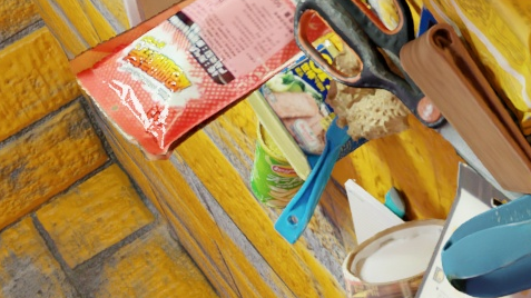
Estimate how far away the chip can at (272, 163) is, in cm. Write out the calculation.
Edge pixels: (257, 128), (300, 187)
True size parallel to the image plane ≈ 8.0 cm
Apparent size = √((300 - 257)² + (187 - 128)²) = 73 px
Focal length ≈ 1020 px
Depth = focal length × true size / apparent size = 1020 × 8.0 / 73 = 111.8 cm
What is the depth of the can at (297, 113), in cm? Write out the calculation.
Edge pixels: (248, 98), (308, 176)
True size parallel to the image plane ≈ 8.6 cm
Apparent size = √((308 - 248)² + (176 - 98)²) = 98 px
Depth = focal length × true size / apparent size = 1020 × 8.6 / 98 = 89.5 cm
